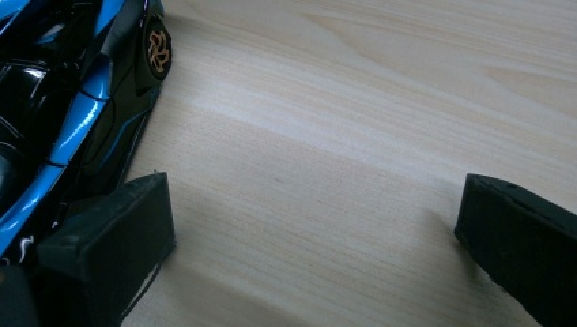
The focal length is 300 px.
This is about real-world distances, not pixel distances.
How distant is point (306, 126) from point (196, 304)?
0.240ft

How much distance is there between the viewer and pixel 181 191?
10.5 cm

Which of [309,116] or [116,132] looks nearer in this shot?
[116,132]

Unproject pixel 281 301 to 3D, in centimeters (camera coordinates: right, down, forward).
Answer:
(-0.2, 4.1, 8.9)

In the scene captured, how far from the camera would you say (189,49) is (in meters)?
0.136

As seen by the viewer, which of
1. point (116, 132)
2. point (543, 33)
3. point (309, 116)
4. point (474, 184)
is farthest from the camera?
point (543, 33)

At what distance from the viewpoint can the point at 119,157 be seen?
0.102m

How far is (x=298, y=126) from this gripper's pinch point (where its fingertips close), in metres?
0.024

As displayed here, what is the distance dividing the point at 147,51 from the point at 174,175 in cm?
4.9

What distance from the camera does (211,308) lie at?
8.8 centimetres

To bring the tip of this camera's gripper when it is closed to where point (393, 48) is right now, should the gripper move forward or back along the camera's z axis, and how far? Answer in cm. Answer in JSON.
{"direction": "forward", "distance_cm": 2.5}

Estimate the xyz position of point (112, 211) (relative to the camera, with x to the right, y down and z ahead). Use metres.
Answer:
(-0.037, 0.010, 0.061)

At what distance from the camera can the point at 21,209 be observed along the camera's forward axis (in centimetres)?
7.6

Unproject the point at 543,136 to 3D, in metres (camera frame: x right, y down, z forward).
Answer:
(0.100, -0.011, 0.115)

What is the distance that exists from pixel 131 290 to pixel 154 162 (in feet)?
0.183

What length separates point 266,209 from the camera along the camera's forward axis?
10.2cm

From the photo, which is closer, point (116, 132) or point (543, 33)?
point (116, 132)

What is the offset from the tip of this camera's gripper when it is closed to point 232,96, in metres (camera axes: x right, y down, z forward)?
(-0.032, -0.037, 0.012)

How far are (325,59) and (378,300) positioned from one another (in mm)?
100

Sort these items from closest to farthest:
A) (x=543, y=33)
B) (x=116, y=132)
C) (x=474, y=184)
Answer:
(x=474, y=184)
(x=116, y=132)
(x=543, y=33)

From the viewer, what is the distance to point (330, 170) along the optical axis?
0.356 feet

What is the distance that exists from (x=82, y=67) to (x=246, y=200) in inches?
2.63

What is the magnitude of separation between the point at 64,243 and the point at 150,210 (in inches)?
0.84

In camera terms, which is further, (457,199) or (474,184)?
(457,199)

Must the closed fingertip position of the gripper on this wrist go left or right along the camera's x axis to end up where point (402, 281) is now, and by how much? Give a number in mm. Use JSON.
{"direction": "right", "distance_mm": 27}

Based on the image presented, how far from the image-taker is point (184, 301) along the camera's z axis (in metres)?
0.089

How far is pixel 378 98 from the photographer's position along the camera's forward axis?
0.405 feet
